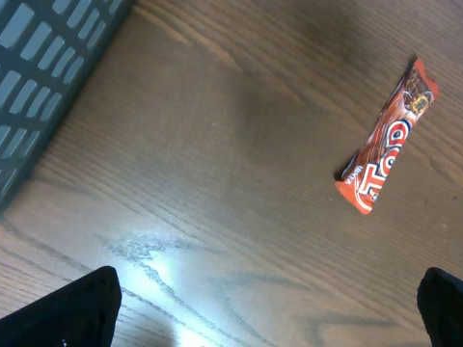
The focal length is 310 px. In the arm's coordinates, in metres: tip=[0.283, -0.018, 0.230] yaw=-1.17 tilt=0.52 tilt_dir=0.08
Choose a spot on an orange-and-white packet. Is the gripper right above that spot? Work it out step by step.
Orange-and-white packet: pixel (417, 92)
Where the gripper would land: (227, 213)
Error right in the picture ≈ 0.213 m
Error up in the picture ≈ 0.139 m
Picture right, in the arm's axes = (cos(yaw), sin(yaw)) = (cos(-1.17), sin(-1.17)) = (0.390, -0.921)
Picture up, in the arm's axes = (-sin(yaw), cos(yaw)) = (0.921, 0.390)
Move = error right * picture right + error up * picture up = 0.213 * (0.390, -0.921) + 0.139 * (0.921, 0.390) = (0.211, -0.142) m
Target = tip + move = (0.283, -0.018) + (0.211, -0.142) = (0.494, -0.160) m
Length of the move = sqrt(0.211^2 + (-0.142)^2) = 0.254 m
Lined up (within 0.02 m)? 0.254 >= 0.02, so no
